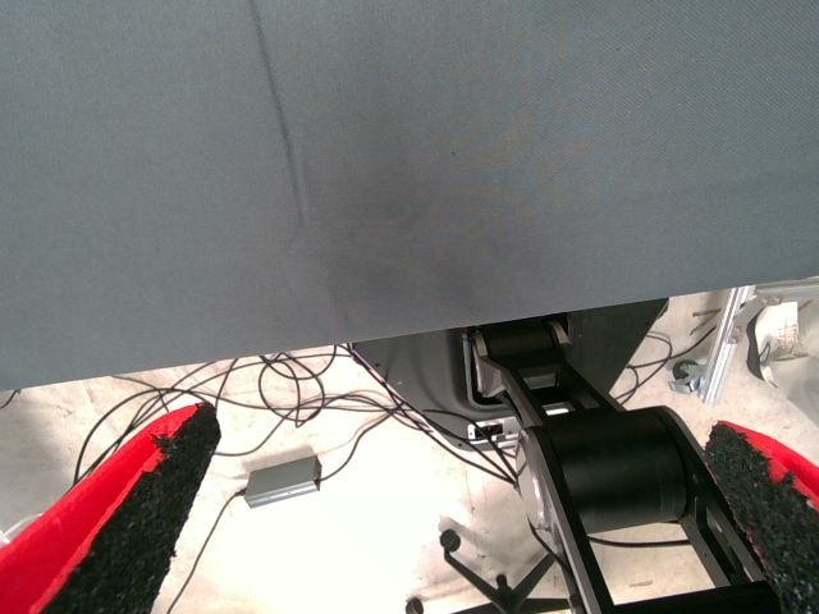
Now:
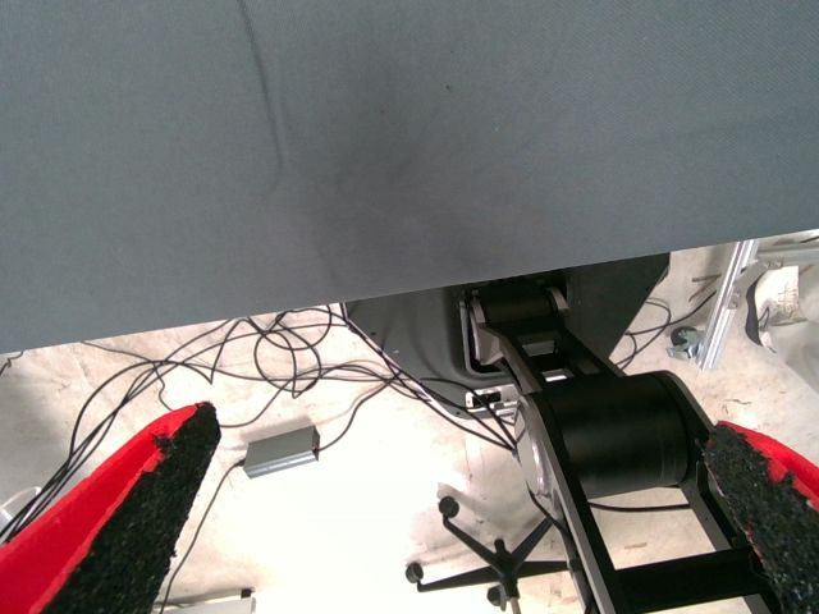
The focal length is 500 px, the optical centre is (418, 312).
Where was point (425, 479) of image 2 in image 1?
[428, 511]
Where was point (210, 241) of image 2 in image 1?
[233, 286]
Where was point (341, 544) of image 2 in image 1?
[340, 577]
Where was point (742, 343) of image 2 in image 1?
[744, 377]
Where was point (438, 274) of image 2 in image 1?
[442, 318]
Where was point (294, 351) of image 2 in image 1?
[299, 380]
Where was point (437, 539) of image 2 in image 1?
[438, 573]
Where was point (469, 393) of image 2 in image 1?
[470, 425]
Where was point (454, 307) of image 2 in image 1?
[457, 339]
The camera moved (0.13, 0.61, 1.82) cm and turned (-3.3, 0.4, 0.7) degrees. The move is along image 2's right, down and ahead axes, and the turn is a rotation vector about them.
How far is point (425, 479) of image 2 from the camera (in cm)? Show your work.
Same point in image 1: (428, 511)
Lens distortion: small
With the camera's turn undone = (428, 511) rotated by (3.3, -0.4, -0.7) degrees = (427, 478)
Shift in x = 427 − 425 = 2 px, too small to triangulate
Depth ≈ 164.8 cm
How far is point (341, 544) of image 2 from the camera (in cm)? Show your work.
Same point in image 1: (340, 577)
Lens distortion: small
With the camera's turn undone = (340, 577) rotated by (3.3, -0.4, -0.7) degrees = (342, 542)
Shift in y = 542 − 544 = -2 px, too small to triangulate
Depth ≈ 179.0 cm
